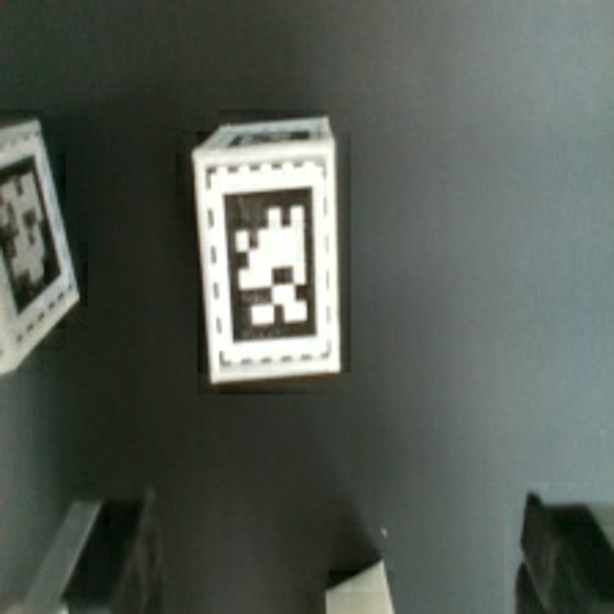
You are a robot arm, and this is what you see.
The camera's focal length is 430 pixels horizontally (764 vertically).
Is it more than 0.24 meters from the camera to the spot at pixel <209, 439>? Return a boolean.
false

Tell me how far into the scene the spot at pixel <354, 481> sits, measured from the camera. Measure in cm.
about 14.1 centimeters

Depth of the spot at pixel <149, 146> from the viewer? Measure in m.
about 0.123 meters

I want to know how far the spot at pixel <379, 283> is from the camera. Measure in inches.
about 5.1 inches

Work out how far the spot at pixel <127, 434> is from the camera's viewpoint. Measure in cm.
about 13.8 centimeters

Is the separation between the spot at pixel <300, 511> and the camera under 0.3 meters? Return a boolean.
true

